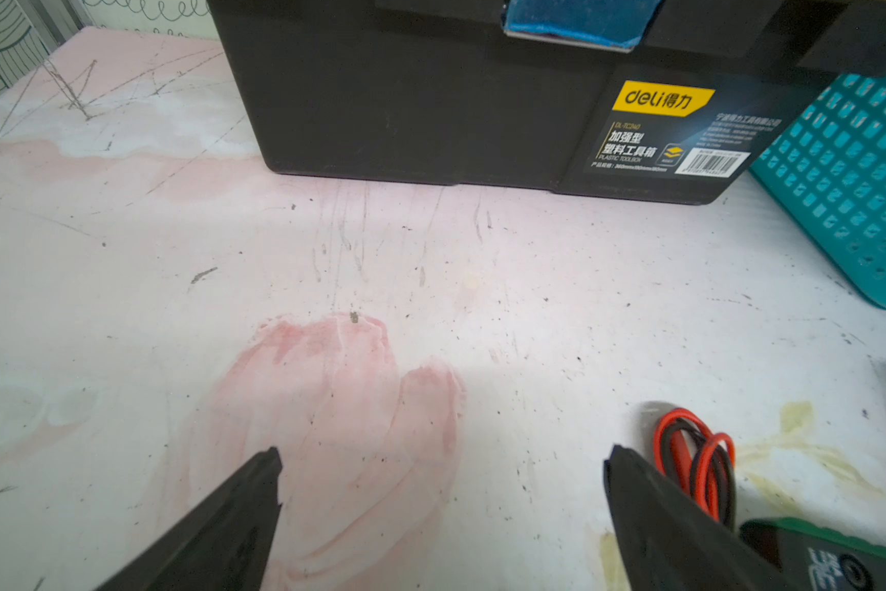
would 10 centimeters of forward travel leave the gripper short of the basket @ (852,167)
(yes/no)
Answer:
yes
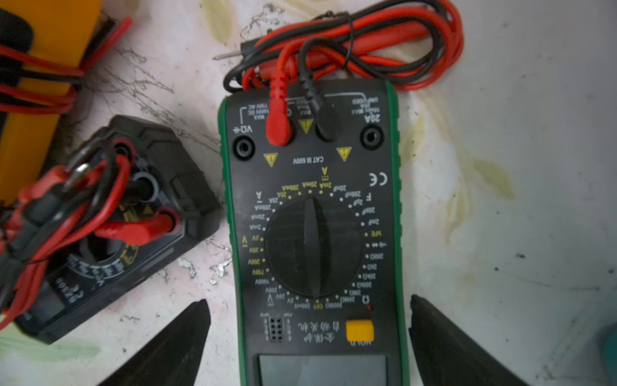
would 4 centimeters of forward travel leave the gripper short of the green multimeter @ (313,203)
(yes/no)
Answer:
no
